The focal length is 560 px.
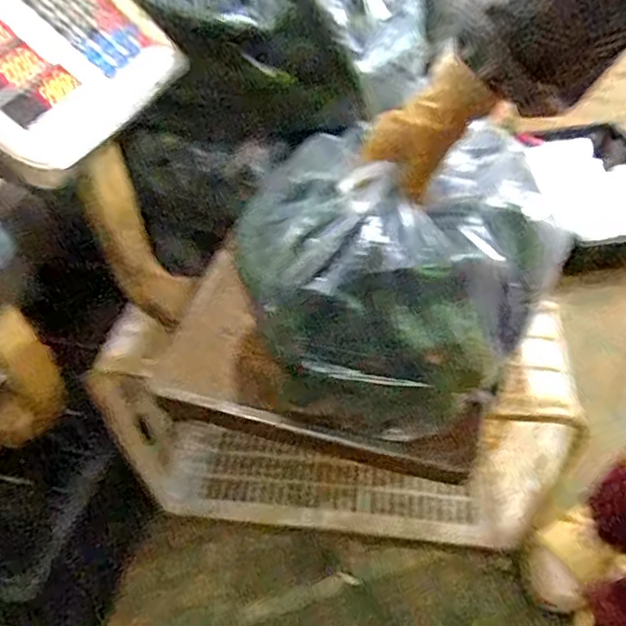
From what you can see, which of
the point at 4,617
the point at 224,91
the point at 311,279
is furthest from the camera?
the point at 4,617

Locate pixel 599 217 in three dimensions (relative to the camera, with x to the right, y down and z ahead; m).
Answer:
(0.790, -0.264, 1.543)

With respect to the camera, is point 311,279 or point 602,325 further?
point 602,325

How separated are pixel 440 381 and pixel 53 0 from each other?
0.49 meters

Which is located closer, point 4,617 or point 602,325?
point 4,617

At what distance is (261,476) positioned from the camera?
103.2cm

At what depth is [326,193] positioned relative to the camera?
1.742 ft

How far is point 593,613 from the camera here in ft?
2.77

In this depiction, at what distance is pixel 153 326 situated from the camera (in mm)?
754

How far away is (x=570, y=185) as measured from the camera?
1620 mm

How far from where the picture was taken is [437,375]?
0.46 metres

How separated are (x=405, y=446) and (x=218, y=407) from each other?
185 millimetres

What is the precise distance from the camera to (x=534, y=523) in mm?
929

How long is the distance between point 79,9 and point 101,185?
174 millimetres

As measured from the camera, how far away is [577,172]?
160.9cm

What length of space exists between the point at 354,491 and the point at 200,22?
76.9 cm

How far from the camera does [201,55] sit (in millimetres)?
675

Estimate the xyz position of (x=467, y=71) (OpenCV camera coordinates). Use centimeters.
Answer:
(11.9, -18.6, 43.1)

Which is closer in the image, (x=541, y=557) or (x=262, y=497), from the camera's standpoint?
(x=541, y=557)

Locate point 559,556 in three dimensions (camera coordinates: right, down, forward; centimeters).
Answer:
(37.3, 36.7, 84.6)

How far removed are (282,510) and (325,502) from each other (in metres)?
0.08

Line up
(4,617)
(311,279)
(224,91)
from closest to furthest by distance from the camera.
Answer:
(311,279), (224,91), (4,617)

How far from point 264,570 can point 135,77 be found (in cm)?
76.6
